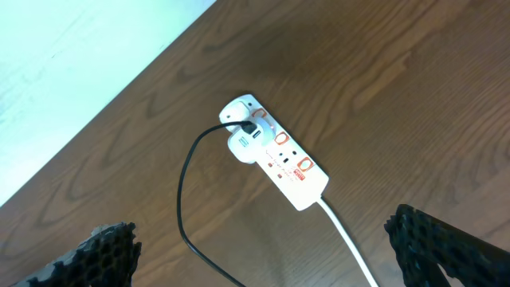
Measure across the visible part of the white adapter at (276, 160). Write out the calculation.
Real span ≈ 20.8 cm
Edges: (225, 106), (316, 201)
Apparent span = √((316 − 225)² + (201 − 106)²) = 132 px
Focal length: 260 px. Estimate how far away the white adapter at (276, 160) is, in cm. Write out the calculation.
Depth = focal length × real span / apparent span = 260 × 20.8 / 132 = 41.0 cm
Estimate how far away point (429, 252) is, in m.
0.071
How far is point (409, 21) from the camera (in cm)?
41.0
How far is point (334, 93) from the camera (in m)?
0.419
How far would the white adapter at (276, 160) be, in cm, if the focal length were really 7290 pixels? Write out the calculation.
Depth = focal length × real span / apparent span = 7290 × 20.8 / 132 = 1148.7 cm
